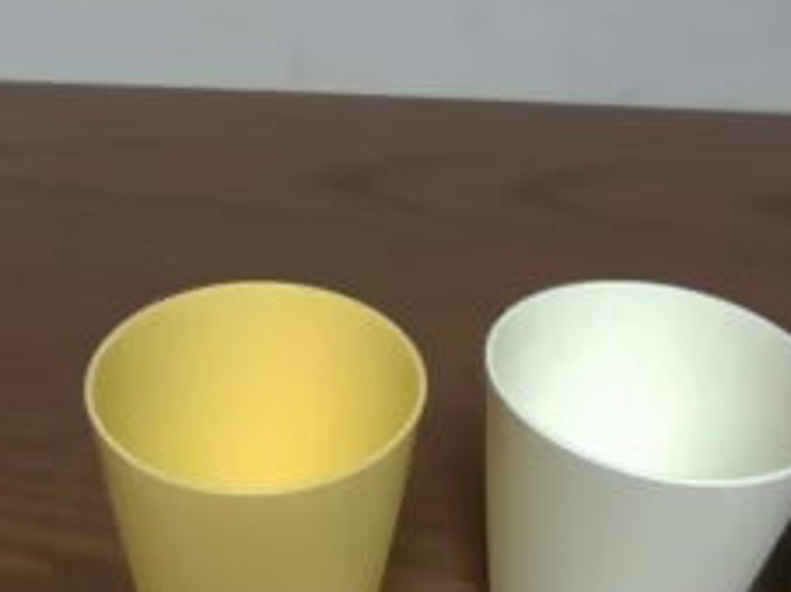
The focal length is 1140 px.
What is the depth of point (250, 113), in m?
0.573
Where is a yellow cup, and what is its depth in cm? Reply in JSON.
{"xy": [257, 376], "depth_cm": 29.3}
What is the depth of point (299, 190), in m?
0.506
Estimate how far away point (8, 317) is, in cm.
42.4
